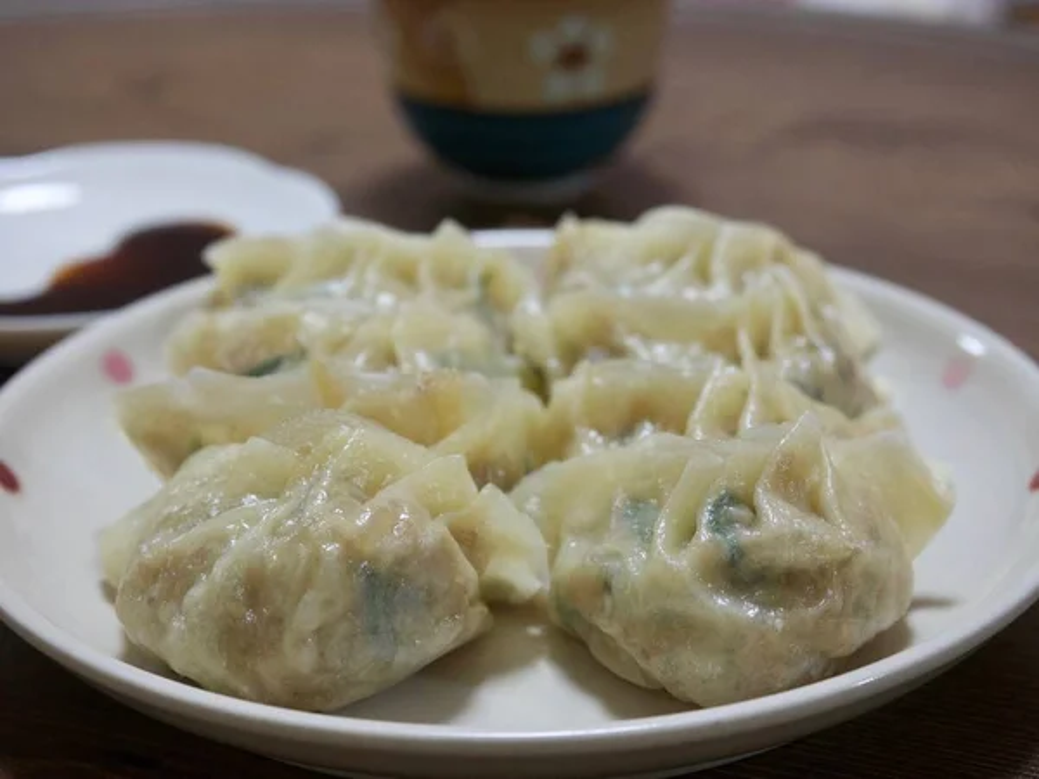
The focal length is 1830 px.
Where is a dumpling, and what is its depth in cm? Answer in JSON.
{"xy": [317, 561], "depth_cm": 29.6}
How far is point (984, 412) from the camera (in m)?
0.379
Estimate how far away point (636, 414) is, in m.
0.359
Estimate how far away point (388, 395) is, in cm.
34.7
